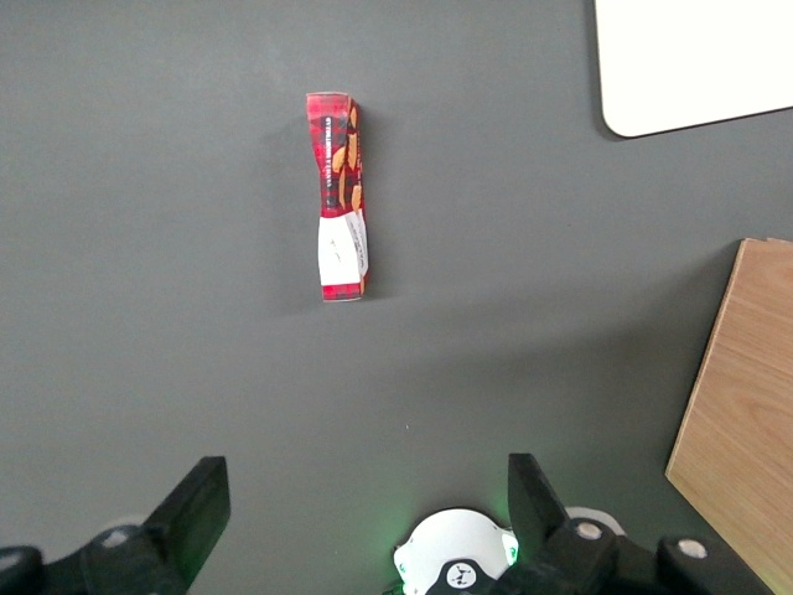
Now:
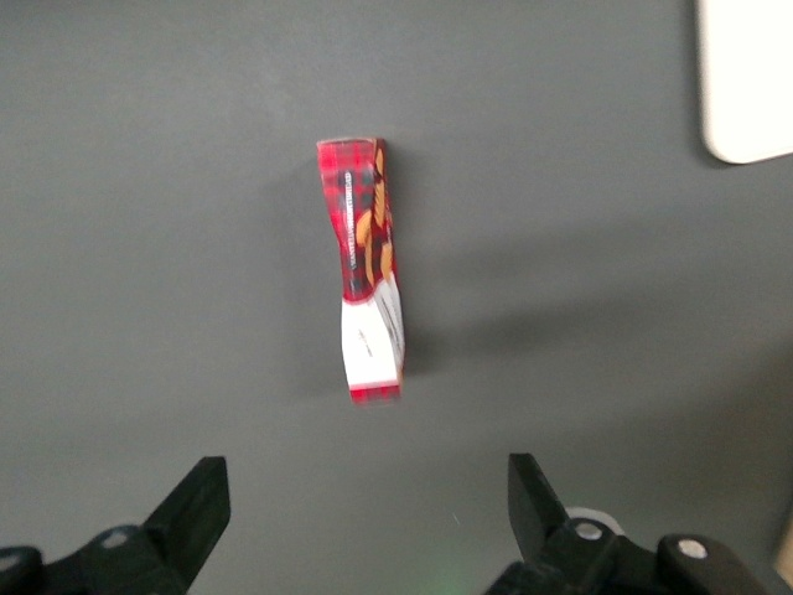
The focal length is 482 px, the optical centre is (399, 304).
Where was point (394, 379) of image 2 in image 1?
[357, 283]
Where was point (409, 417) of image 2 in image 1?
[371, 333]
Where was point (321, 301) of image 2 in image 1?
[303, 230]
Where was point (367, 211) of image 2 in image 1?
[342, 147]
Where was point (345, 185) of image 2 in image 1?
[325, 126]
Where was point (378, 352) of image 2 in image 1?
[345, 259]
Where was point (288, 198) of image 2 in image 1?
[281, 147]
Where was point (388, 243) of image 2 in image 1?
[358, 185]
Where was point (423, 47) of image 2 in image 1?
[390, 35]
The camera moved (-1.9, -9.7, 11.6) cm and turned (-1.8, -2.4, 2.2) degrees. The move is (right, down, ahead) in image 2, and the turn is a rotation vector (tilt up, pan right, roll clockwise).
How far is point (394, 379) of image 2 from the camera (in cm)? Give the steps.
Same point in image 1: (357, 283)
Lens distortion: small
Corrected for the turn = (357, 283) rotated by (1.8, 2.4, -2.2) degrees = (376, 269)
Disparity in y = 269 − 379 = -110 px
Pixels from centre = 269 − 304 = -35 px
Depth = (focal length × move down − pixels from centre × move ahead) ÷ disparity = (482 × (-9.7) − (-35) × 11.6) ÷ (-110) = (-4675.4 − (-406)) ÷ (-110) = -4269.4 ÷ (-110) = 38.8 cm
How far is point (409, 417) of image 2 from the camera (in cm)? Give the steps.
Same point in image 1: (371, 333)
Lens distortion: small
Corrected for the turn = (371, 333) rotated by (1.8, 2.4, -2.2) degrees = (392, 318)
Disparity in y = 318 − 417 = -99 px
Pixels from centre = 318 − 304 = 14 px
Depth = (focal length × move down − pixels from centre × move ahead) ÷ disparity = (482 × (-9.7) − 14 × 11.6) ÷ (-99) = (-4675.4 − 162.4) ÷ (-99) = -4837.8 ÷ (-99) = 48.9 cm
